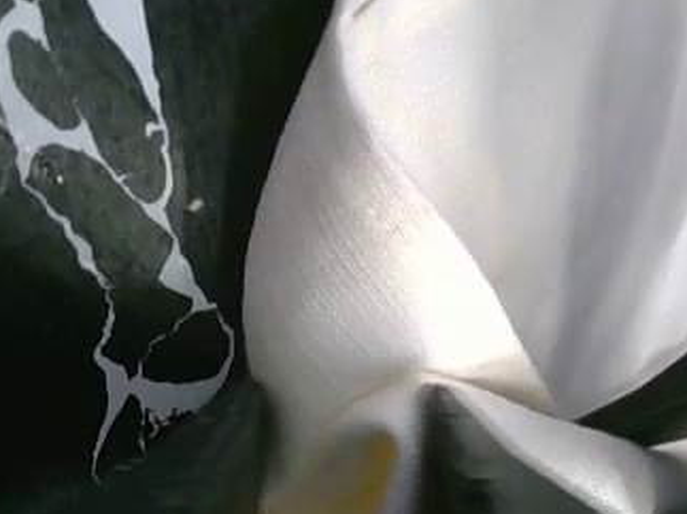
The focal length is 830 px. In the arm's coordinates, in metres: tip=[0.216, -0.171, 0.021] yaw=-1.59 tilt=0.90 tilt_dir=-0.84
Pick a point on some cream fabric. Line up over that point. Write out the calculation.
Cream fabric: at (545, 166)
Spot straight below the gripper: (297, 381)
Gap right in the picture ~ 0.068 m
Gap up in the picture ~ 0.035 m
Picture right, in the arm's axes = (cos(yaw), sin(yaw)) = (cos(-1.59), sin(-1.59)) = (-0.019, -1.000)
Picture up, in the arm's axes = (-sin(yaw), cos(yaw)) = (1.000, -0.019)
Move = gap right * picture right + gap up * picture up = 0.068 * (-0.019, -1.000) + 0.035 * (1.000, -0.019) = (0.034, -0.069) m
Target = tip + move = (0.216, -0.171) + (0.034, -0.069) = (0.250, -0.240) m
Length of the move = sqrt(0.034**2 + (-0.069)**2) = 0.077 m
Lined up to begin with (within 0.02 m)? 0.077 >= 0.02, so no
